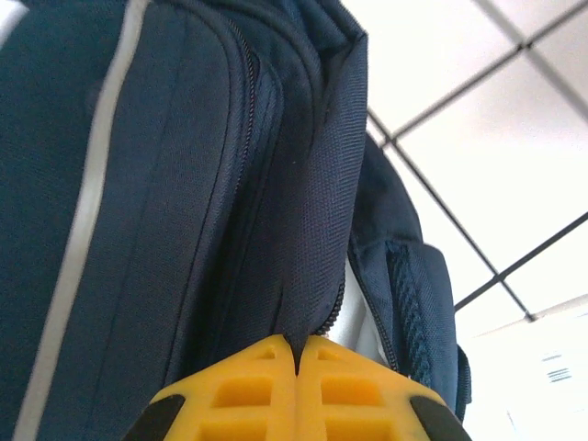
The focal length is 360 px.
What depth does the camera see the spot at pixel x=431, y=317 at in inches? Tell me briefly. 6.0 inches from the camera.
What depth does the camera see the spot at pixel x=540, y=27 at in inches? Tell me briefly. 8.6 inches from the camera.
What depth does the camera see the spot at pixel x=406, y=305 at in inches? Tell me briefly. 6.1 inches from the camera.
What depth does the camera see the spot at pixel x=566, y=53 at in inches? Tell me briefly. 8.5 inches from the camera.
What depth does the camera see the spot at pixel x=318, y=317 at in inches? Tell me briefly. 3.6 inches from the camera.
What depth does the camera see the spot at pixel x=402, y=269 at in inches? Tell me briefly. 6.3 inches from the camera.
